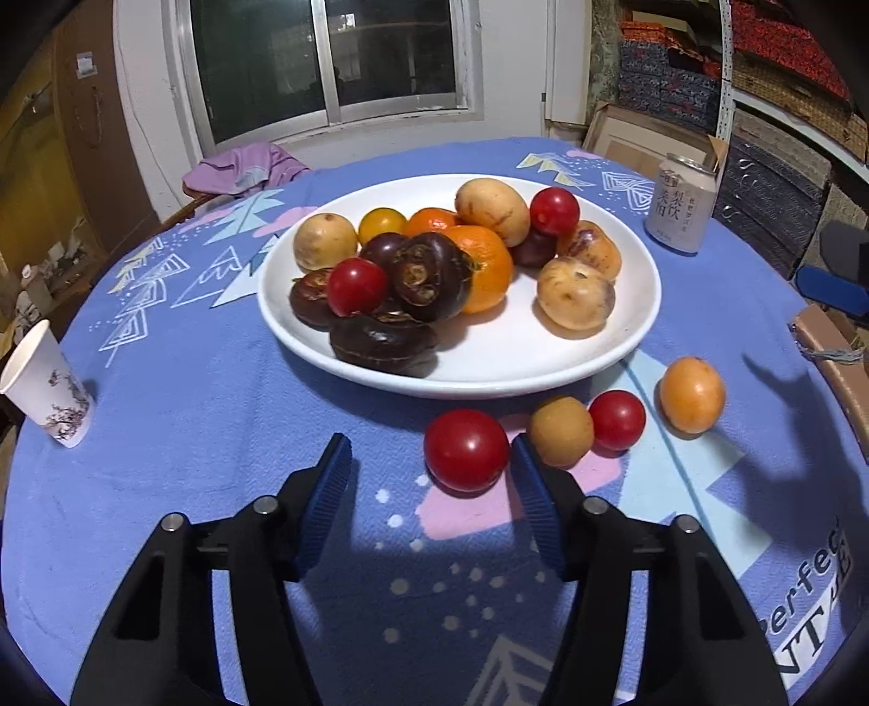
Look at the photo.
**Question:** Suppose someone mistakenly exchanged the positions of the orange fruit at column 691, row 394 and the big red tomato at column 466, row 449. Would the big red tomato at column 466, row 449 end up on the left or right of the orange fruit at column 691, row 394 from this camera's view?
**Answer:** Right

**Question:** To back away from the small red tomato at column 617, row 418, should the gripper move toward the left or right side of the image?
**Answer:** Left

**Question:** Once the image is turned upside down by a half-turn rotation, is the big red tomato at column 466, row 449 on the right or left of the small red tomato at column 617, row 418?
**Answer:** Right

